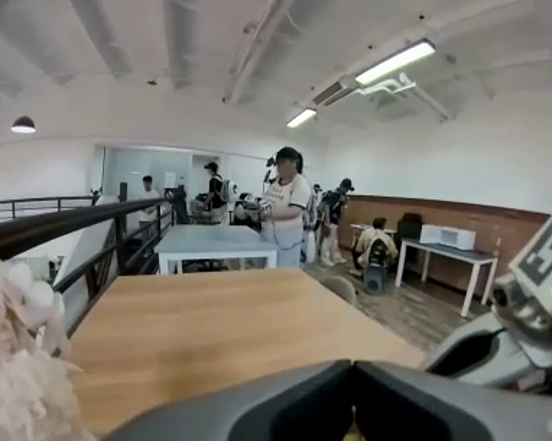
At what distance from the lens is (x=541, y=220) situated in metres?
1.443

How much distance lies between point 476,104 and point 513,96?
0.610 metres

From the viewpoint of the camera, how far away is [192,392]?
328mm

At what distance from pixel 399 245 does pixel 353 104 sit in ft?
9.874

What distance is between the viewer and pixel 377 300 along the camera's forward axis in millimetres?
2460

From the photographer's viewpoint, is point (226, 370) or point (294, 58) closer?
point (226, 370)

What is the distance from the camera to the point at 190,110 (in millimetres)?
5408

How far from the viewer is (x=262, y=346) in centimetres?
47.0

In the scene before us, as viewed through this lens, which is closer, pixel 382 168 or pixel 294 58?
pixel 294 58

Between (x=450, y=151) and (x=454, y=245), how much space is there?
1624mm

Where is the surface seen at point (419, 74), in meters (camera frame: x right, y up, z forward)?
(1.947, 2.324, 2.570)

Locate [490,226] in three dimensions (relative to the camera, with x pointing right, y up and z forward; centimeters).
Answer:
(295.7, 2.7, 212.2)

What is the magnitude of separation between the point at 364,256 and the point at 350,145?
329.9 cm

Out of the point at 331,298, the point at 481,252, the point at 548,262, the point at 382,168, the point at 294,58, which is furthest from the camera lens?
the point at 382,168

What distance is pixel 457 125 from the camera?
263.7 cm

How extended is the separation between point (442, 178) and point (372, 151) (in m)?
1.852

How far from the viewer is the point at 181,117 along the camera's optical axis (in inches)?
213.28

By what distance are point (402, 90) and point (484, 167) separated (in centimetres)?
164.8

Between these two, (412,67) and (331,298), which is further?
(412,67)

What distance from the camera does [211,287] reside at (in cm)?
82.5

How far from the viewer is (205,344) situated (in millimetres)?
474

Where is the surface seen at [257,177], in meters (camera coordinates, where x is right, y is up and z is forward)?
(-0.487, 1.130, 5.943)

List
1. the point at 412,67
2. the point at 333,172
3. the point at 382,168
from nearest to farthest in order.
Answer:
the point at 412,67
the point at 382,168
the point at 333,172
